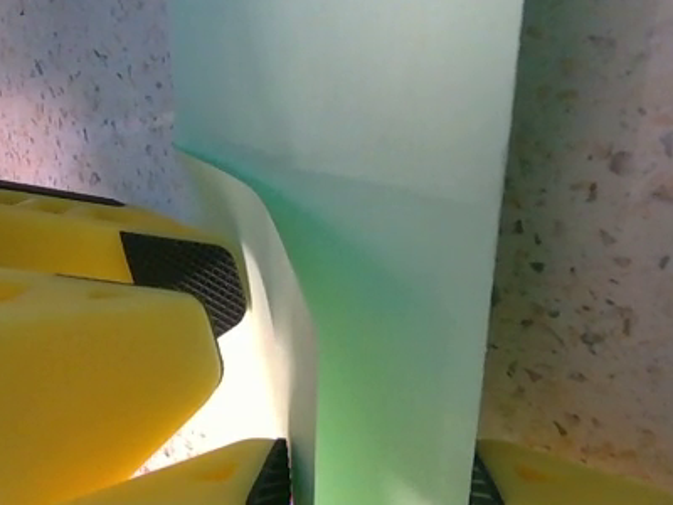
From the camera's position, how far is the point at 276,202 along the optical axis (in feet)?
0.401

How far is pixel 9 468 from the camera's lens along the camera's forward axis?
0.252 feet

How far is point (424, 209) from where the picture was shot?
0.311 feet

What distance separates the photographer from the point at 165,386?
0.092 meters

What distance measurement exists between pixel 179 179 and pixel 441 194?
7.6 centimetres

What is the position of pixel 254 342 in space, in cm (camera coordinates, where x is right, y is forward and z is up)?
(-1.7, 14.2, -1.9)

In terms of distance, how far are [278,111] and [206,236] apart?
3.0 centimetres

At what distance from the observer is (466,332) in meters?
0.092

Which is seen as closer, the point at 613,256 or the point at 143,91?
the point at 613,256

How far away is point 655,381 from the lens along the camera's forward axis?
8.0cm

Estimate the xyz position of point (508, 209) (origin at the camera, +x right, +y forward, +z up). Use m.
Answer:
(0.023, 0.088, 0.006)

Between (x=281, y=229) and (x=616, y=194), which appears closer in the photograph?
(x=616, y=194)

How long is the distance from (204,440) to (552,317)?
11.5 cm

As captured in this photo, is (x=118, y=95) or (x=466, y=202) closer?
(x=466, y=202)

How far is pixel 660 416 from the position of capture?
8.1cm

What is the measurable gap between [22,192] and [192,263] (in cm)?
4.2

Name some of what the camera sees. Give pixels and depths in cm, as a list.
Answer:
- paper (360, 152): 10.3 cm

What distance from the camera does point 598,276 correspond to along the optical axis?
0.268 feet
